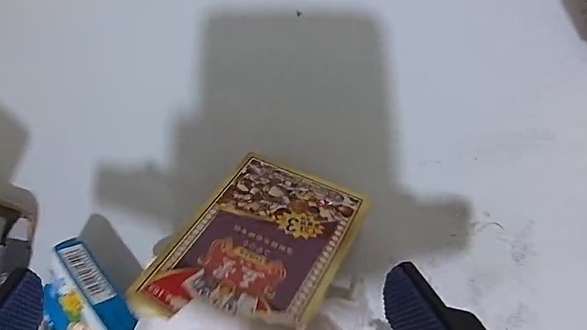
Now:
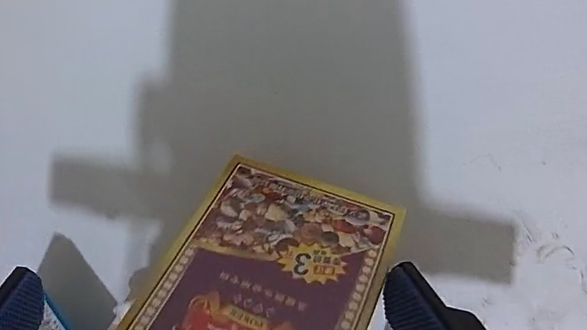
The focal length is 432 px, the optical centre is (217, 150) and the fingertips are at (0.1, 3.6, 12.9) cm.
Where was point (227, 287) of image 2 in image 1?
[238, 235]
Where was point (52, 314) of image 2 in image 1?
[93, 265]
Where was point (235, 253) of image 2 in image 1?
[246, 214]
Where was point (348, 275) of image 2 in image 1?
[324, 235]
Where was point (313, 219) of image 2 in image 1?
[302, 197]
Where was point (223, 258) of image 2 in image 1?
[237, 216]
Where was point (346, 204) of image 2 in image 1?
[327, 190]
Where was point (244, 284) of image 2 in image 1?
[251, 234]
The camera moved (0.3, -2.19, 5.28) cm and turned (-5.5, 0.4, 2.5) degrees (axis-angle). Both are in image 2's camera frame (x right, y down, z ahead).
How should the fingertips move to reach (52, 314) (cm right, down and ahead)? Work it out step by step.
Same point in image 1: (93, 265)
Lens distortion: too large to triangulate
Estimated depth ≈ 14.0 cm
Right of the camera ≈ -6.0 cm
Down from the camera ≈ 5.9 cm
Offset = (right, down, depth) − fingertips = (-6.0, 5.9, 14.0) − (0.1, 3.6, 12.9) = (-6.1, 2.3, 1.1) cm
Between the fingers? no
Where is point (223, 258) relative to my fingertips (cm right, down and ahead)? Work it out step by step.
Same point in image 1: (237, 216)
Lens distortion: small
With the camera's turn undone = (237, 216) rotated by (5.5, -0.4, -2.5) degrees = (236, 173)
Disparity in y = 173 − 258 = -85 px
Pixels from centre = 173 − 150 = 23 px
Depth = (focal length × move down − pixels from centre × move ahead) / disparity = (432 × (-2.19) − 23 × 5.28) / (-85) = (-946.08 − 121.44) / (-85) = -1067.52 / (-85) = 12.6 cm
Right of the camera = (x − centre x) × depth / focal length = (223 − 217) × 12.6 / 432 = 0.2 cm
Down from the camera = (y − centre y) × depth / focal length = (258 − 150) × 12.6 / 432 = 3.1 cm
Offset = (right, down, depth) − fingertips = (0.2, 3.1, 12.6) − (0.1, 3.6, 12.9) = (0.1, -0.5, -0.3) cm
Between the fingers? yes
